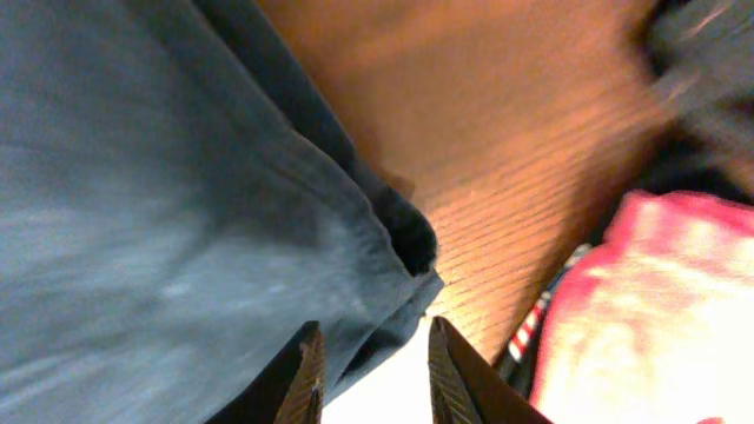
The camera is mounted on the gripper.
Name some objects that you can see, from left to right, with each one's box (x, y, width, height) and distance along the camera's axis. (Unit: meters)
1. dark gray cloth: [0, 0, 442, 423], 0.119 m
2. black fabric item: [496, 141, 257, 257], 0.135 m
3. black fabric item: [496, 244, 97, 154], 0.153 m
4. red cloth: [531, 192, 223, 232], 0.129 m
5. dark gray cloth: [648, 0, 106, 155], 0.122 m

